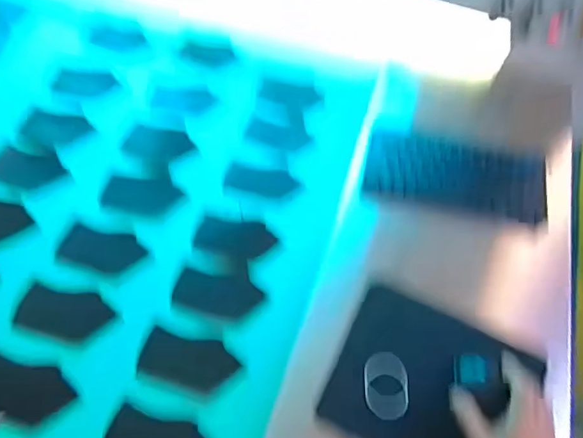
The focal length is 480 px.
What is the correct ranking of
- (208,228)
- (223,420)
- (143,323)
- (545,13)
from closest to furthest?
(223,420) → (143,323) → (208,228) → (545,13)

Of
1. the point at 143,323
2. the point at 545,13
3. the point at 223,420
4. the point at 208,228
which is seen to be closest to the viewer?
the point at 223,420

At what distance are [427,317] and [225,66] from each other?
1.950ft

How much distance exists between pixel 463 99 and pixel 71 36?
77.8 centimetres

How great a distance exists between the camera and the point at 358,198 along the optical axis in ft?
2.405

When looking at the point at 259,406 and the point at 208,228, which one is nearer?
the point at 259,406

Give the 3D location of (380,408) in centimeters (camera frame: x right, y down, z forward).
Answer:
(10.7, 22.6, 57.6)

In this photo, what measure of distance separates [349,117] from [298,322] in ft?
1.221

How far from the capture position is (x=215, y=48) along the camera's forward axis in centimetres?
93.1

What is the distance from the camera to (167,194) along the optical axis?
29.27 inches

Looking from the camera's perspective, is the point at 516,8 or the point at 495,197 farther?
the point at 516,8

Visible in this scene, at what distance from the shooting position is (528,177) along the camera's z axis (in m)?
0.739

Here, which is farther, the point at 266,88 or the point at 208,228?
the point at 266,88

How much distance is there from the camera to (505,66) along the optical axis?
92.4cm

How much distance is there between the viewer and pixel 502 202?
734mm

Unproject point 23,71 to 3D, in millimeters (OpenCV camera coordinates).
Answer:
(-481, -264, 860)

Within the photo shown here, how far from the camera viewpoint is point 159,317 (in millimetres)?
643

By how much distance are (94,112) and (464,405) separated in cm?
71.0

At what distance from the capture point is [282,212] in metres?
0.731

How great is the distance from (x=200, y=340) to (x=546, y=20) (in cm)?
78.7

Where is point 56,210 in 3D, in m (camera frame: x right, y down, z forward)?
(-0.352, -0.013, 0.719)

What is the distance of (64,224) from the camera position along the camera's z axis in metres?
0.705

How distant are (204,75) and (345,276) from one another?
0.483 m
